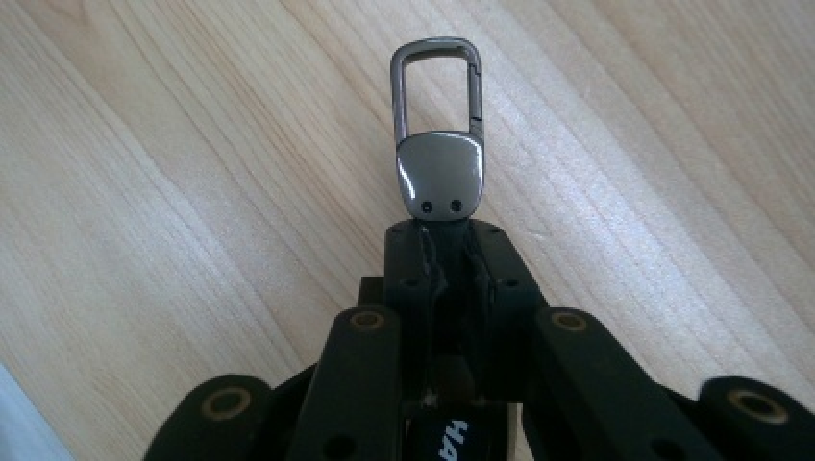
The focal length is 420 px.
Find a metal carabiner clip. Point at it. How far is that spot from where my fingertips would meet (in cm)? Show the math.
Where the fingertips would meet: at (439, 254), depth ≈ 11.2 cm
Metal carabiner clip: at (439, 156), depth ≈ 8.0 cm
Forward = object depth - fingertip depth = 8.0 - 11.2 = -3.2 cm
Right of the fingertips ≈ -0.3 cm
Down from the fingertips ≈ -2.1 cm
Total distance = sqrt(forward^2 + right^2 + down^2) = sqrt((-3.2)^2 + (-0.3)^2 + (-2.1)^2) = 3.8 cm
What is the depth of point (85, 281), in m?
0.14
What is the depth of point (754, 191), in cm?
12.7
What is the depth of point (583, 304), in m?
0.13
